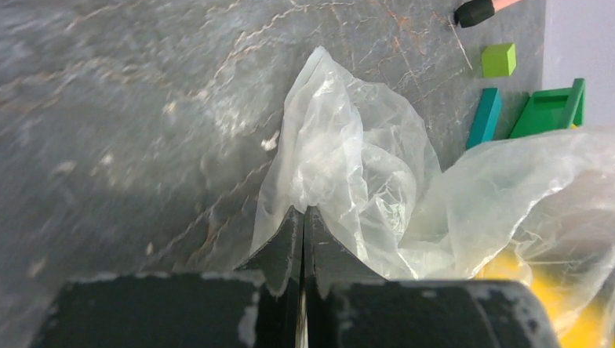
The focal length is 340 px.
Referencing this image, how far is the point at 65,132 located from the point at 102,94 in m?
0.015

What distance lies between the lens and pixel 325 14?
0.546 ft

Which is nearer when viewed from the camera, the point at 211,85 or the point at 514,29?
the point at 211,85

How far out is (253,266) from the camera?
0.084m

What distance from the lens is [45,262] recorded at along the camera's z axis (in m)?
0.094

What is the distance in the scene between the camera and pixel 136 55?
10.6 cm

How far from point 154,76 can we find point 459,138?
0.897 feet

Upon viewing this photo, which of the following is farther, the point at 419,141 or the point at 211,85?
the point at 419,141

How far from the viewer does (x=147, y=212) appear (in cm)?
11.3

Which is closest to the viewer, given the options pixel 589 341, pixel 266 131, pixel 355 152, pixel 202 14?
pixel 202 14

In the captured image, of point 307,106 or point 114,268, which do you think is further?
point 307,106

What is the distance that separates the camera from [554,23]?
0.547m

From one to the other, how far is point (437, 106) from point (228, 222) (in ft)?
0.664

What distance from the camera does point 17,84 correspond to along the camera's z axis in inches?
3.40

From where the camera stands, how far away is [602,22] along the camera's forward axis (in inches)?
20.11

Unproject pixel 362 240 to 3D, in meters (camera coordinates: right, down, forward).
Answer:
(0.027, 0.033, 0.167)

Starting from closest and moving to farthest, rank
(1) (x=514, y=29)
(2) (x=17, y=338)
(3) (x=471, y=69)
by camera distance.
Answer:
(2) (x=17, y=338) → (3) (x=471, y=69) → (1) (x=514, y=29)

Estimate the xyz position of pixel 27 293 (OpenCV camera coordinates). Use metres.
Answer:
(-0.076, 0.032, 0.092)

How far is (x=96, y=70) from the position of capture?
99 millimetres

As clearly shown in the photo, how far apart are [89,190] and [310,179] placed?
0.282 feet

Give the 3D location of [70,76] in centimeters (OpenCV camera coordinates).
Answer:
(-6.6, -2.7, 9.4)

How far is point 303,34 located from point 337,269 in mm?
116

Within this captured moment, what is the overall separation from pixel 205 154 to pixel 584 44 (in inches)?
25.88
